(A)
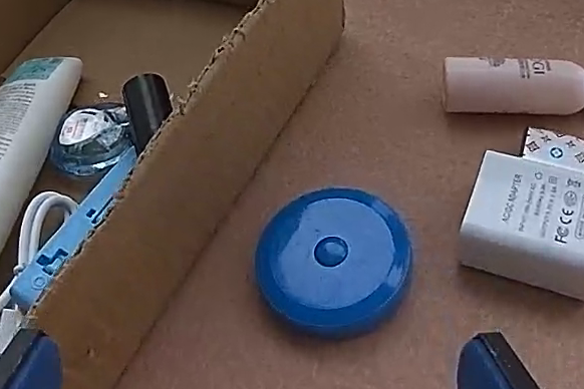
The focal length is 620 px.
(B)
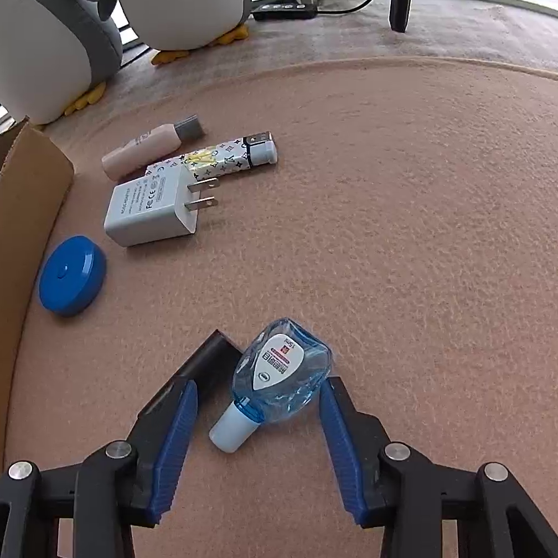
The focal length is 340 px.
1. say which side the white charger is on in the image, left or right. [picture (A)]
Right.
